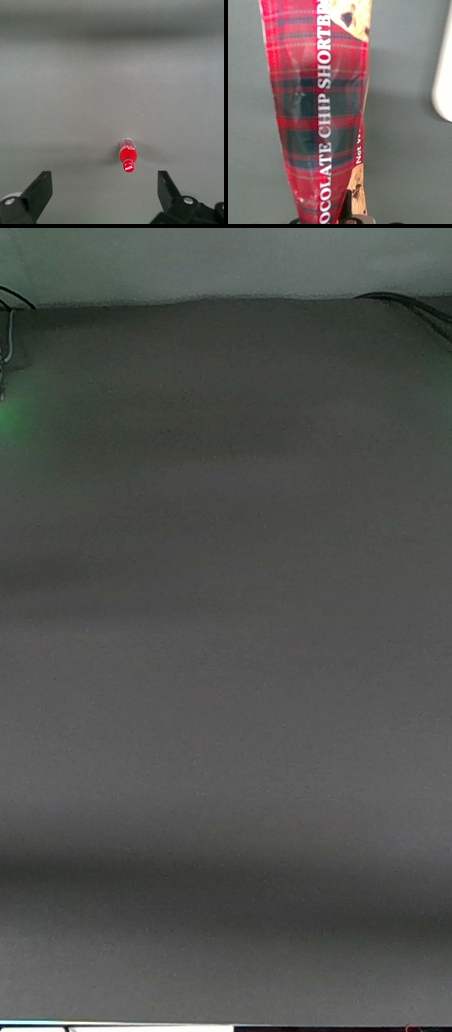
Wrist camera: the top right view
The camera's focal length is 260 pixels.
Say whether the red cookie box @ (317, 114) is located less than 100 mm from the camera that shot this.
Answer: yes
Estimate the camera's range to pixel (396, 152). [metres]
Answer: 0.315
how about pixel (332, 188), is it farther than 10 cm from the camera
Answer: no
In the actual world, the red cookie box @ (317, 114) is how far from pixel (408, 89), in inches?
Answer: 9.4
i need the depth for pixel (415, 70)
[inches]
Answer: 11.4
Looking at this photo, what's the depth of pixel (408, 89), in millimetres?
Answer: 295
